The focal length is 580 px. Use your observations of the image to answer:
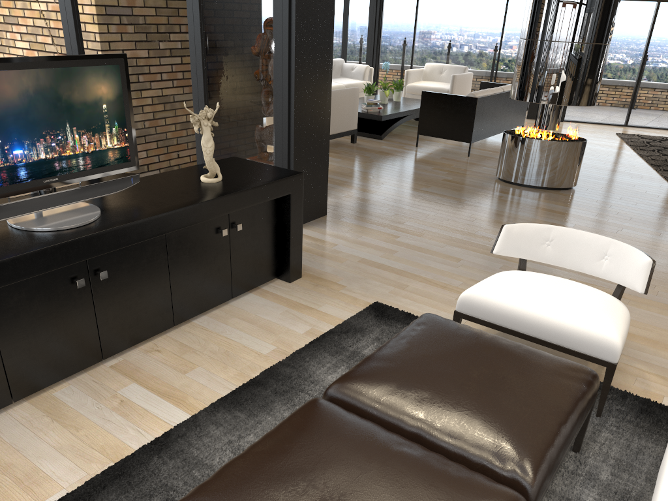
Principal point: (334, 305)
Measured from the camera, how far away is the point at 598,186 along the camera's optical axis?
21.6 feet

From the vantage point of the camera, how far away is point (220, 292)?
3519mm

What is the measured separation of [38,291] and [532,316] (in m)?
2.28

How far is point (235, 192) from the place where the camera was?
10.7 feet

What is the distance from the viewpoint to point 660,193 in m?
6.46

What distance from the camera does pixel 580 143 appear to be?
6.16 meters

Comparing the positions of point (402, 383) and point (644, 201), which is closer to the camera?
point (402, 383)

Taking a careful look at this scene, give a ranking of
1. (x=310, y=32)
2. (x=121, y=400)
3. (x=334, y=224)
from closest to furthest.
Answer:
(x=121, y=400) < (x=310, y=32) < (x=334, y=224)

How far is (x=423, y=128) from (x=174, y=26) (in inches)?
197

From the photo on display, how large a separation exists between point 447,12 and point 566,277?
9.19 m

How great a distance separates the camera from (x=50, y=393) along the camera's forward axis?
2738 millimetres

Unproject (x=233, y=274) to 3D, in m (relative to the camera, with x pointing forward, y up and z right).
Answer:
(3.57, 0.19, -0.62)

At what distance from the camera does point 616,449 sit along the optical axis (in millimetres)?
2525

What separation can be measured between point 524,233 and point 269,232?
5.16ft

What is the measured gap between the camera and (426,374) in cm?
216

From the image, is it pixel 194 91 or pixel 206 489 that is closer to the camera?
pixel 206 489

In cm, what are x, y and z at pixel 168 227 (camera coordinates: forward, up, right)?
(293, 40, -84)

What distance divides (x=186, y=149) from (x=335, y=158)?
3636mm

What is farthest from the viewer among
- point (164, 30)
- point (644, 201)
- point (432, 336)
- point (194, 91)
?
point (644, 201)

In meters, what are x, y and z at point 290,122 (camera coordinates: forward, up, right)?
(4.54, 1.44, -0.34)

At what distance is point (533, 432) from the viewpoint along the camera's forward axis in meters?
1.91

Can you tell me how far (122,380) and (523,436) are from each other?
193cm

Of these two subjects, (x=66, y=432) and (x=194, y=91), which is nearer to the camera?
(x=66, y=432)
